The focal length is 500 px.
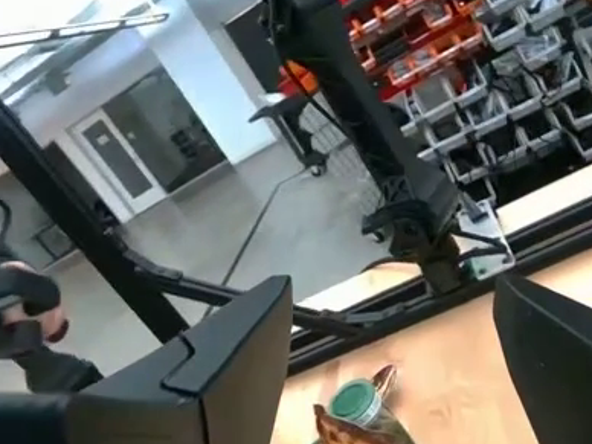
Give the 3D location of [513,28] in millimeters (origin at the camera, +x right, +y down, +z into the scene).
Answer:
(853, -760, 1834)

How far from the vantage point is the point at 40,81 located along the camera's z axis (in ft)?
16.801

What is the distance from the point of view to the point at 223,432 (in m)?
0.066

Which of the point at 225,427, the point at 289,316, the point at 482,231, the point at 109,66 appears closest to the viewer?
the point at 225,427

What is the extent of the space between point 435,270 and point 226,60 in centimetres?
484.1

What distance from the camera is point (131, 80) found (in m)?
5.111

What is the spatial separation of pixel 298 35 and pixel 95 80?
5.198 meters

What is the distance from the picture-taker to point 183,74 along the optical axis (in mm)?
5117

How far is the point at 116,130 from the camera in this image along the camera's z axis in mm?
5298

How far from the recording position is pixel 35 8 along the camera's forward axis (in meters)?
4.188

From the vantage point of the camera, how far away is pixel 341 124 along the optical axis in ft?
1.794

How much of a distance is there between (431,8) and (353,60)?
5.412ft

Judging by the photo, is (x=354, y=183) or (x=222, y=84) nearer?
(x=354, y=183)

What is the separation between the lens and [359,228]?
119.77 inches

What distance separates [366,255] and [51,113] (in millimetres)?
4069

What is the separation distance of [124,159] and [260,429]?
563.0cm

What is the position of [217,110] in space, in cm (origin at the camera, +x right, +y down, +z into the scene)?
(-80.4, -116.4, 522.1)

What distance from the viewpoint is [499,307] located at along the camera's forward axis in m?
0.101

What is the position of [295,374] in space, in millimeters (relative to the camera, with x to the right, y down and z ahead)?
(1, 208, 681)

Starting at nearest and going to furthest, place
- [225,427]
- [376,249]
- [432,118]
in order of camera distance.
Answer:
1. [225,427]
2. [432,118]
3. [376,249]

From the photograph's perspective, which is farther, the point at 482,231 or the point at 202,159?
the point at 202,159

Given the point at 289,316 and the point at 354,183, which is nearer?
the point at 289,316

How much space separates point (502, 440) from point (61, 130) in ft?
18.437
